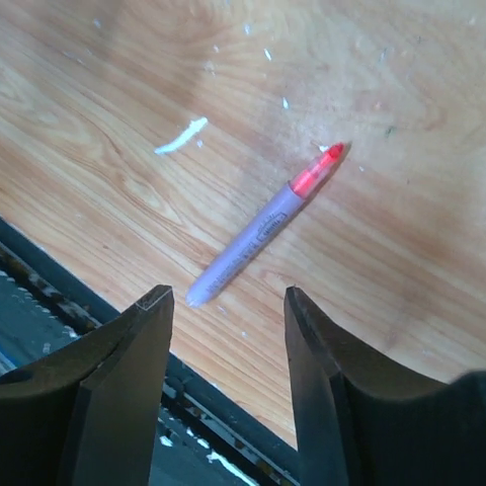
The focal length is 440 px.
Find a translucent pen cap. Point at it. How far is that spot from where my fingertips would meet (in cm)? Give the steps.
Where the fingertips would meet: at (228, 298), depth ≈ 14.9 cm
Translucent pen cap: at (311, 177), depth ≈ 17.4 cm
Ahead = object depth − fingertip depth = 17.4 − 14.9 = 2.5 cm
Right of the fingertips ≈ 3.2 cm
Down from the fingertips ≈ -4.5 cm
Distance = √(ahead² + right² + down²) = √(2.5² + 3.2² + (-4.5)²) = 6.1 cm
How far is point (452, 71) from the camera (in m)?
0.151
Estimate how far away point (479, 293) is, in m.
0.163
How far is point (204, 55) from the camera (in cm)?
19.2
